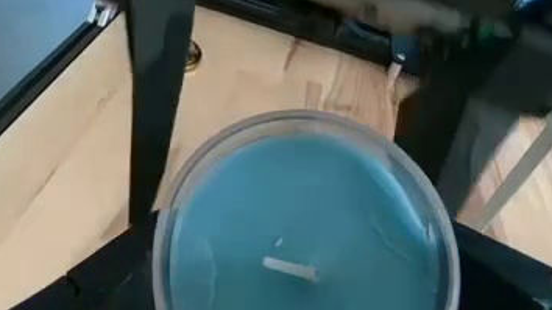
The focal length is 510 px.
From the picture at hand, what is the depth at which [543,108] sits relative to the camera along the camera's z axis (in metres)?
0.136

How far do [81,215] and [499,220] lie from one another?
345 mm

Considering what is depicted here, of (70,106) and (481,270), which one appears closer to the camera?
(481,270)

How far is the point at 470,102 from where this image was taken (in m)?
0.135

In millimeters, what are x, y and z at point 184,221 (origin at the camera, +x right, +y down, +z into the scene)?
(-15, 11, 84)

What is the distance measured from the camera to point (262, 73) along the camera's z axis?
20.46 inches

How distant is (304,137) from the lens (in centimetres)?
8.7

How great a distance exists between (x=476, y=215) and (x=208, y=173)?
404 mm

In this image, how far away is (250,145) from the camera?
87 millimetres

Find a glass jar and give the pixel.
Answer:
[300,259]

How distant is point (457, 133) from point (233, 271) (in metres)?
0.079

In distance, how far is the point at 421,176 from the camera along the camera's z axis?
0.086 meters

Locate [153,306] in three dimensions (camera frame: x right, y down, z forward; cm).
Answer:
(-2.0, 2.5, 8.2)

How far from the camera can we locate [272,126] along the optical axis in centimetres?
8.8

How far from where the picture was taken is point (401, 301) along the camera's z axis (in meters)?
0.082

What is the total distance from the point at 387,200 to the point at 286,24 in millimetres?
535

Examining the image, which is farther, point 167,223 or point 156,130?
point 156,130

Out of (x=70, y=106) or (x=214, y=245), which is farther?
(x=70, y=106)
